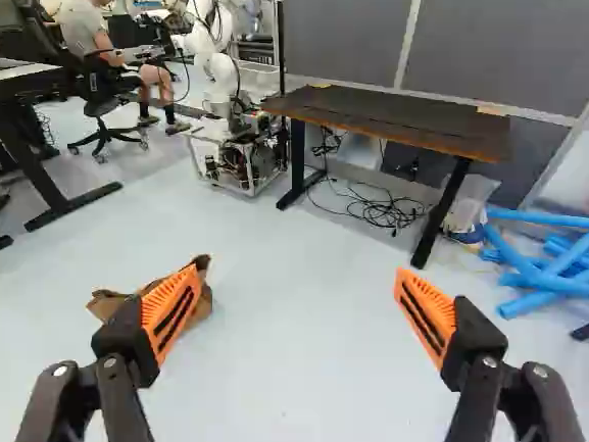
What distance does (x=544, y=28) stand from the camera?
3.236ft

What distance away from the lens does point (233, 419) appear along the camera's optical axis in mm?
793

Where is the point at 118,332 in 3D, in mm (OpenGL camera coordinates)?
(-83, -53, -116)

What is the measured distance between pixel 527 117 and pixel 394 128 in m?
0.78

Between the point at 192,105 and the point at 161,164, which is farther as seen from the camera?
the point at 192,105

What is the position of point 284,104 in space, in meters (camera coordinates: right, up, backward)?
(-0.050, 0.595, -1.248)

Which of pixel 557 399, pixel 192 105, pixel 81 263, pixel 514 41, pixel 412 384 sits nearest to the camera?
pixel 557 399

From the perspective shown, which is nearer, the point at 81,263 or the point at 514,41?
the point at 514,41

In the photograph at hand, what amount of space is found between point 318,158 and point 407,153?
674 millimetres

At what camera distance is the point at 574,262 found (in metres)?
1.02

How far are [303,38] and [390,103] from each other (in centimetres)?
81.0

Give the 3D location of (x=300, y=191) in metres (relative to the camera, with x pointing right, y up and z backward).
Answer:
(0.046, 0.208, -1.716)

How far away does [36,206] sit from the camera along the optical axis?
5.419 ft

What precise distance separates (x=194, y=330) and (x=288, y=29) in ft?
6.15

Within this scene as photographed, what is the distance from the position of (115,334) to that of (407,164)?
174.9 centimetres

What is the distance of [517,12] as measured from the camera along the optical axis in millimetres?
1012

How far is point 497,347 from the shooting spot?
108 millimetres

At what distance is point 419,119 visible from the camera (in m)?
1.03

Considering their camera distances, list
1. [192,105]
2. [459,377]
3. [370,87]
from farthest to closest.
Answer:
[192,105]
[370,87]
[459,377]

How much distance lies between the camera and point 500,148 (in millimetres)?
835

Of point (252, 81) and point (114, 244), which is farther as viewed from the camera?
point (252, 81)

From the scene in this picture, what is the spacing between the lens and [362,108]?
118.7 cm

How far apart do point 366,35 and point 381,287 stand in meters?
1.39
